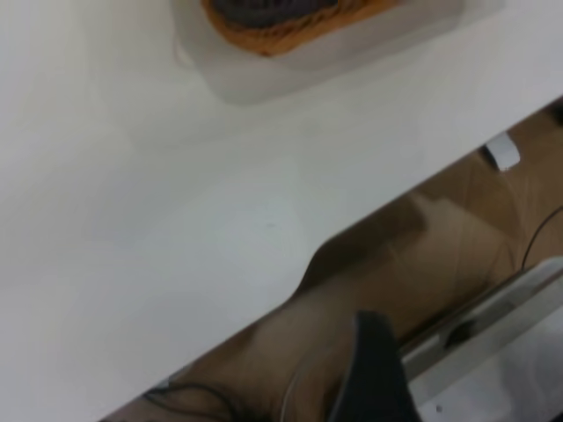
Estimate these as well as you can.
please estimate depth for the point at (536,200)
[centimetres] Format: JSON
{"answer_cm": 132.1}
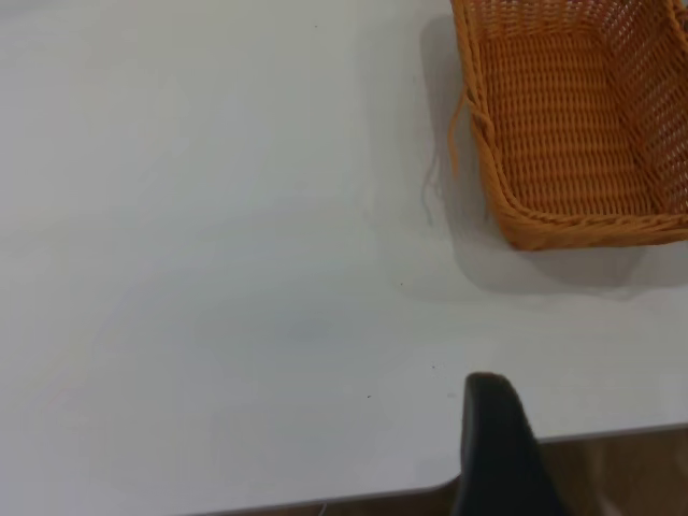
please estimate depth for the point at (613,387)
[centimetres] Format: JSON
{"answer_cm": 48.0}
